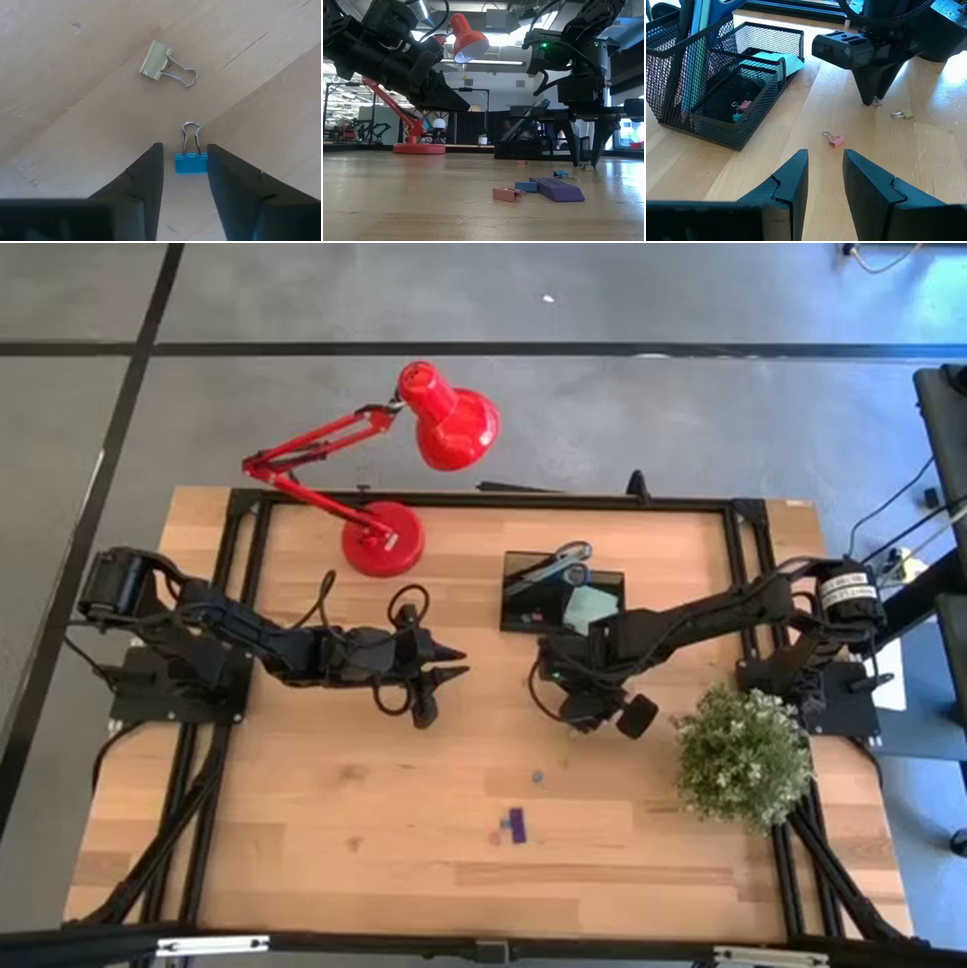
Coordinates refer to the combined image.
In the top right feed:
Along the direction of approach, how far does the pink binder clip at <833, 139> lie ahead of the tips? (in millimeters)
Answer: 125 mm.
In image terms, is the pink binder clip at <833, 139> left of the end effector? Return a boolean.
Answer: False
